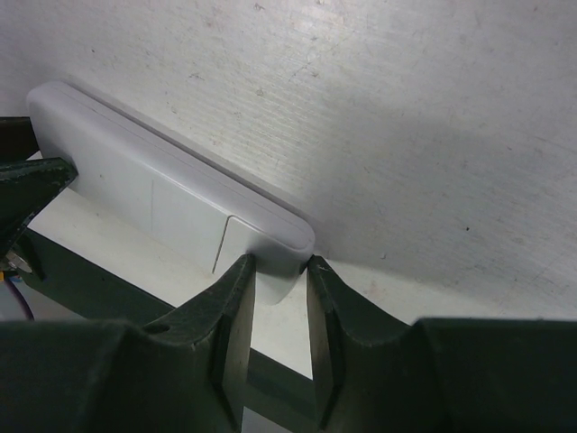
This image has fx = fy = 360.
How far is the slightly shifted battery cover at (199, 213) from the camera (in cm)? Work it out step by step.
Actual span ≈ 13.1 cm
Edges: (30, 115), (299, 271)
Span in the image = √((299 − 30)² + (271 − 115)²) = 311 px
Depth = focal length × actual span / span in the image = 360 × 13.1 / 311 = 15.2 cm
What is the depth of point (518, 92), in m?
0.085
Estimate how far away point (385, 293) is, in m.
0.155
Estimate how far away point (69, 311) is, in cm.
39.5
